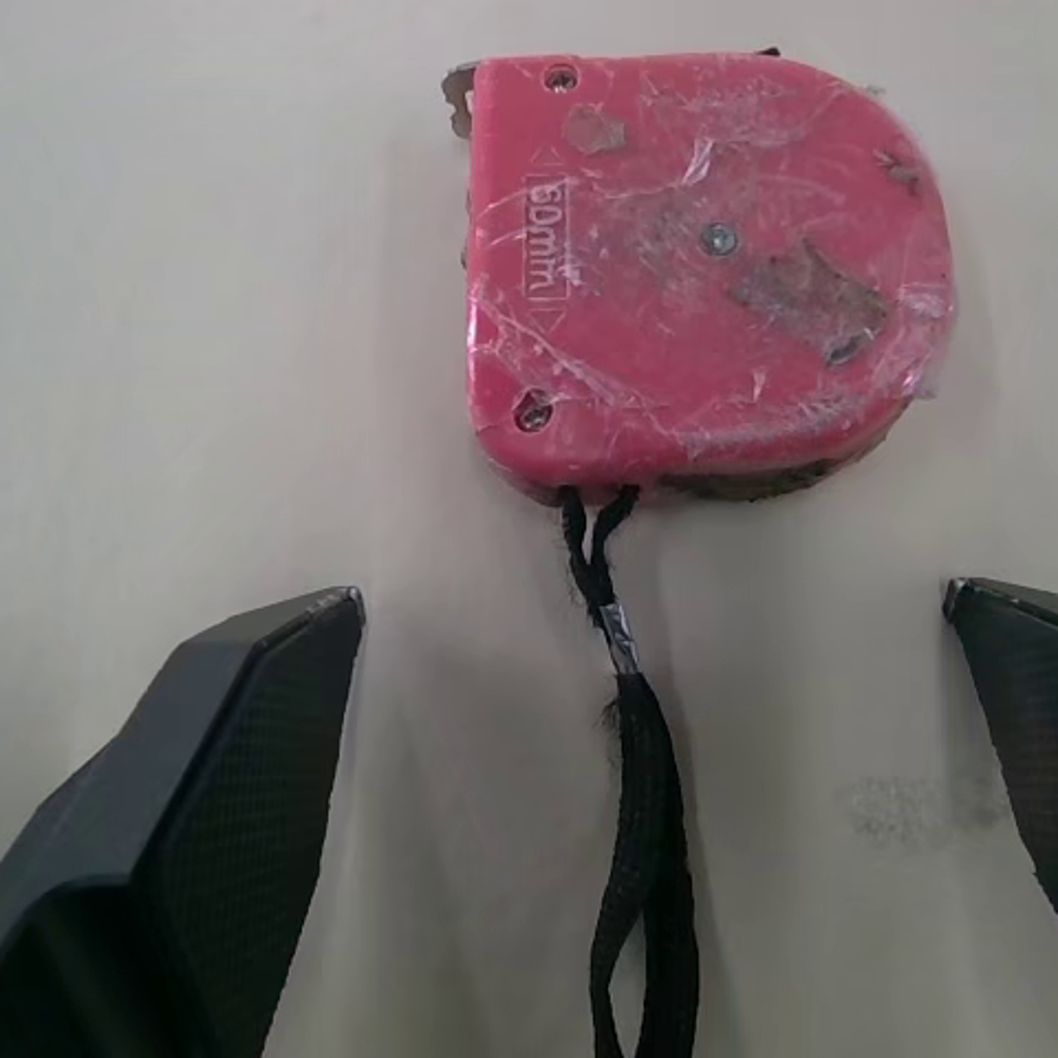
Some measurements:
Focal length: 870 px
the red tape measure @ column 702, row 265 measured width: 5.8 centimeters
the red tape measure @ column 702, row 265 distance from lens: 10.3 centimeters
